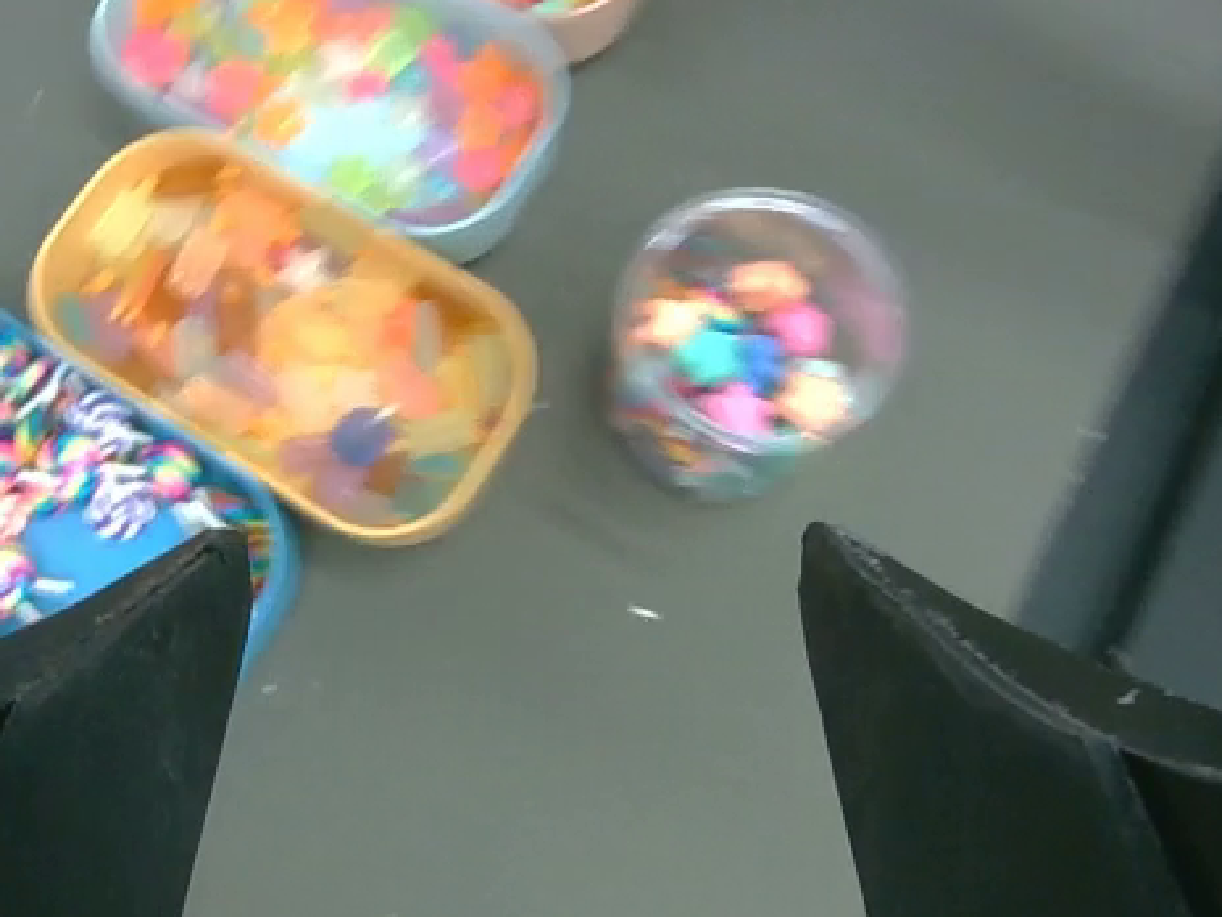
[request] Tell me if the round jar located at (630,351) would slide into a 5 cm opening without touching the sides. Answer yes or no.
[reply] no
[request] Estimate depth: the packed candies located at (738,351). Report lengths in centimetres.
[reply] 35.8 cm
